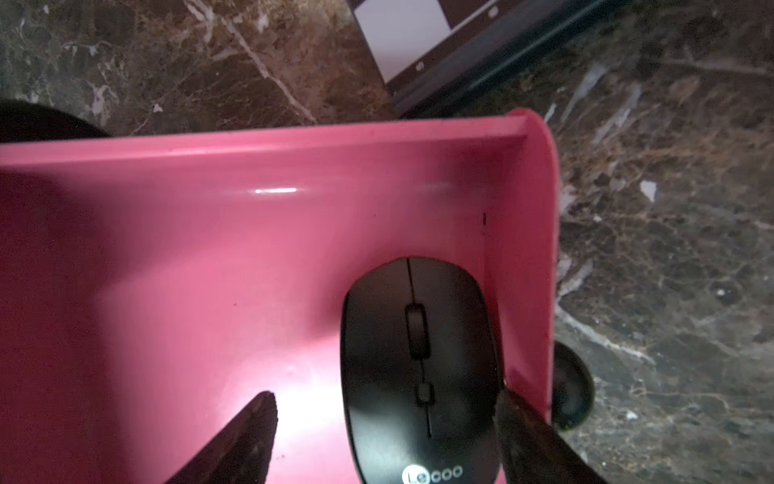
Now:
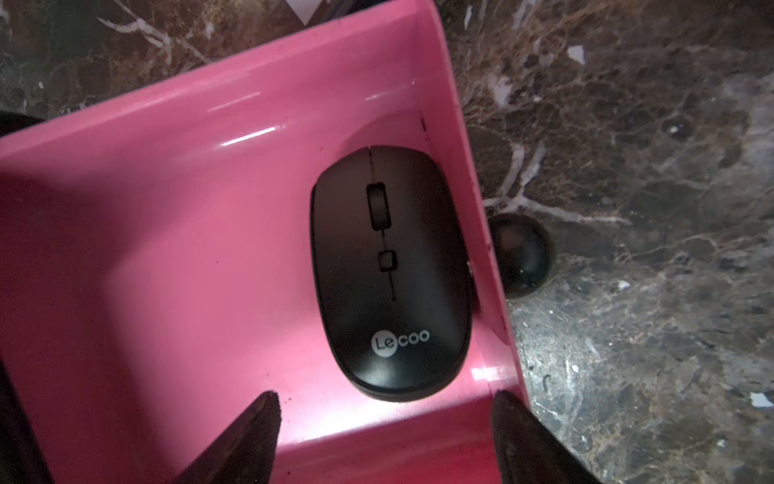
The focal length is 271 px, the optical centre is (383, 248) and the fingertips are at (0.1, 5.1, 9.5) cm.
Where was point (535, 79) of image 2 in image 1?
[601, 199]
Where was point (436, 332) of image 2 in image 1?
[469, 470]
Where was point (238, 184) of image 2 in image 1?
[272, 228]
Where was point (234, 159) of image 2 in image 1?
[269, 204]
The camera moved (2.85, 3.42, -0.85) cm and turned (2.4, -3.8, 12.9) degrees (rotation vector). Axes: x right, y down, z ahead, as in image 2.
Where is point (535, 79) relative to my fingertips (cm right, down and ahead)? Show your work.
In image 1: (601, 199)
Lens distortion: small
With the camera's turn undone = (601, 199) rotated by (-2.4, 3.8, -12.9) degrees = (613, 157)
Disparity in x = 613 - 535 = 78 px
Pixels from centre = 613 - 383 = 230 px
Depth = (focal length * move right - pixels from centre * move ahead) / disparity = (271 * 2.85 - 230 * (-0.85)) / 78 = (772.35 - (-195.5)) / 78 = 967.85 / 78 = 12.4 cm
Right of the camera ~ 7.0 cm
Down from the camera ~ -7.2 cm
Offset = (right, down, depth) - fingertips = (7.0, -7.2, 12.4) - (0.1, 5.1, 9.5) = (6.9, -12.3, 2.9) cm
Is that point where the fingertips would close? no
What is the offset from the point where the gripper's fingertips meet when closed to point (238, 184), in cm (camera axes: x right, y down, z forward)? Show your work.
In image 1: (272, 228)
Lens distortion: small
With the camera's turn undone = (272, 228) rotated by (-2.4, 3.8, -12.9) degrees = (292, 262)
Disparity in y = 262 - 184 = 78 px
Pixels from centre = 262 - 248 = 14 px
Depth = (focal length * move down - pixels from centre * move ahead) / disparity = (271 * 3.42 - 14 * (-0.85)) / 78 = (926.82 - (-11.9)) / 78 = 938.72 / 78 = 12.0 cm
Right of the camera = (x - centre x) * depth / focal length = (238 - 383) * 12.0 / 271 = -6.4 cm
Down from the camera = (y - centre y) * depth / focal length = (184 - 248) * 12.0 / 271 = -2.8 cm
Offset = (right, down, depth) - fingertips = (-6.4, -2.8, 12.0) - (0.1, 5.1, 9.5) = (-6.5, -7.9, 2.5) cm
Is that point where the fingertips would close? no
